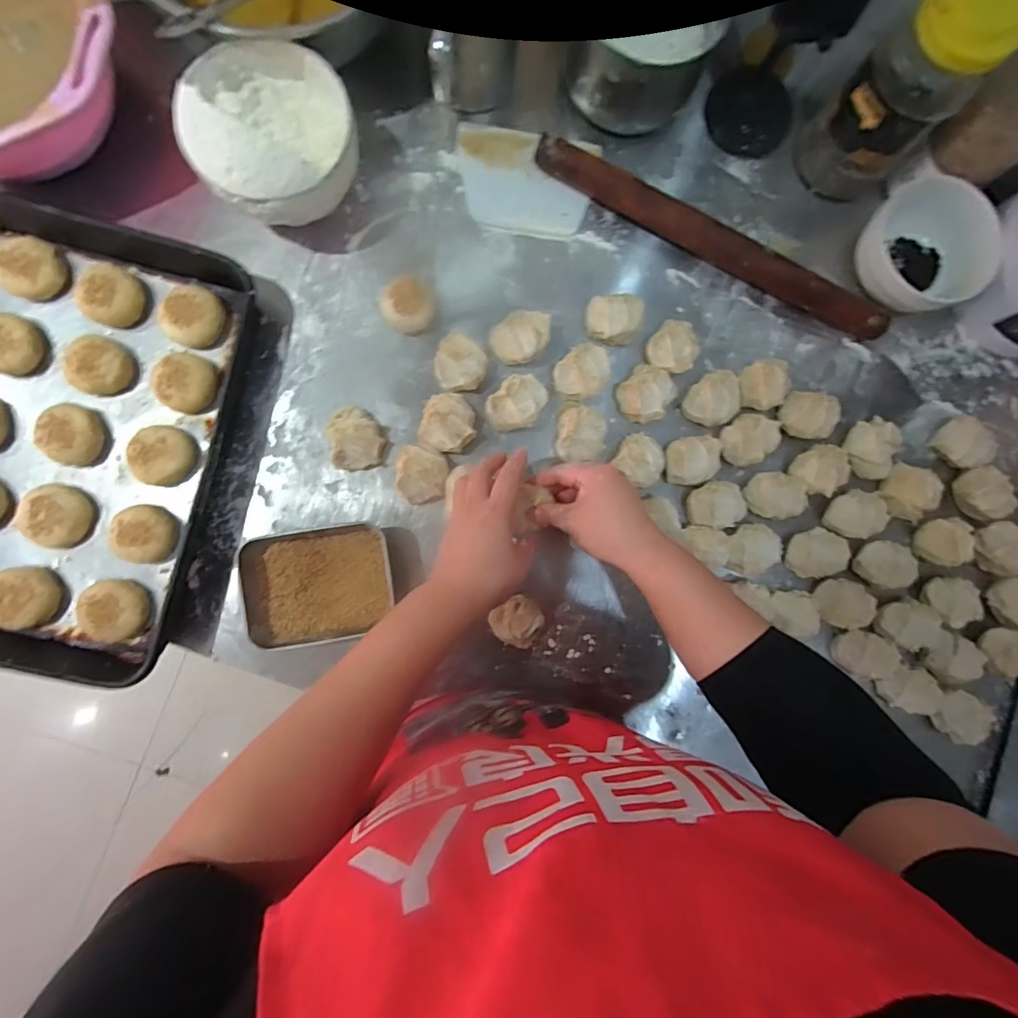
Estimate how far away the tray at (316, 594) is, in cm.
47.2
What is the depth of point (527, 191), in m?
0.518
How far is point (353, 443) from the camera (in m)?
0.463
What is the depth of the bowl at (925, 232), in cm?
52.3
